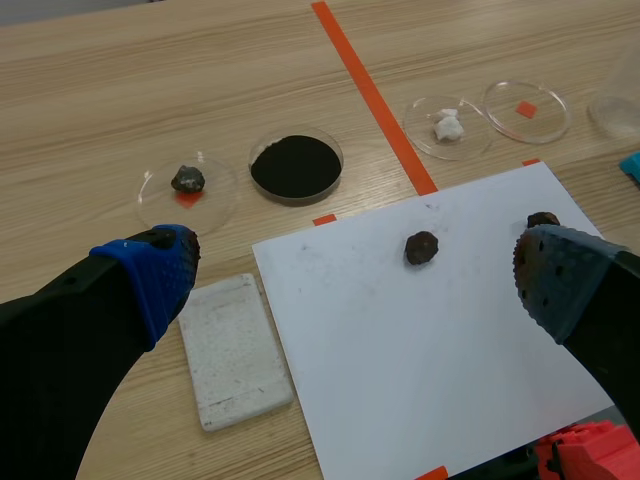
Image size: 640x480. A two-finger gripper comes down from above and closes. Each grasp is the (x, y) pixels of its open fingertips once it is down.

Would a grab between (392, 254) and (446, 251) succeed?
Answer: Yes

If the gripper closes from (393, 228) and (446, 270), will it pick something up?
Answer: Yes

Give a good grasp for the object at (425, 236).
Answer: [[416, 222], [426, 283]]

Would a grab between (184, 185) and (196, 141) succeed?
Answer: No

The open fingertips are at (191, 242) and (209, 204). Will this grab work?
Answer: No

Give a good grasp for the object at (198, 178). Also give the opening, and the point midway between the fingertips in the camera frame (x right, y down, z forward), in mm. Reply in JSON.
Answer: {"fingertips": [[183, 206], [197, 164]], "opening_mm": 49, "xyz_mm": [-121, -57, 357]}

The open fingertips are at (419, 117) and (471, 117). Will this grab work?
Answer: Yes

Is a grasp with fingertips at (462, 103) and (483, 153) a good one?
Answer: No

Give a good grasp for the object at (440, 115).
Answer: [[420, 113], [473, 143]]

